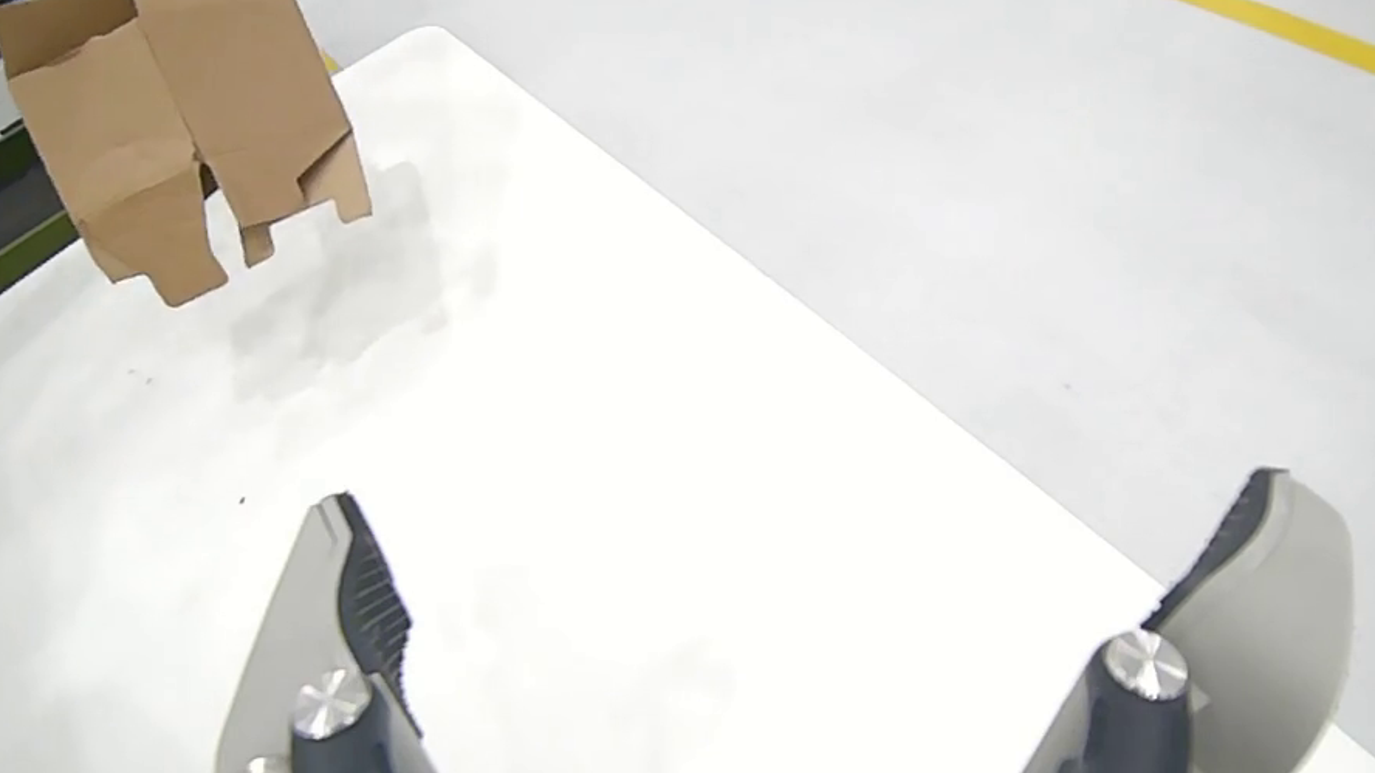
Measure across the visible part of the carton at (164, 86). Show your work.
Physical span ≈ 15.3 cm
Opposite edges: (34, 145), (306, 24)
Apparent span = √((306 − 34)² + (145 − 24)²) = 298 px
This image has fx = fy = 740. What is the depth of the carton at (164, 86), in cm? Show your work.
Depth = focal length × physical span / apparent span = 740 × 15.3 / 298 = 38.0 cm
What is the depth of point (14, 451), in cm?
46.5
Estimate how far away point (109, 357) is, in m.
0.496
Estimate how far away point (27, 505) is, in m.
0.441
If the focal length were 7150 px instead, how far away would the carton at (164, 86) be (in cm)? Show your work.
Depth = focal length × physical span / apparent span = 7150 × 15.3 / 298 = 367.1 cm
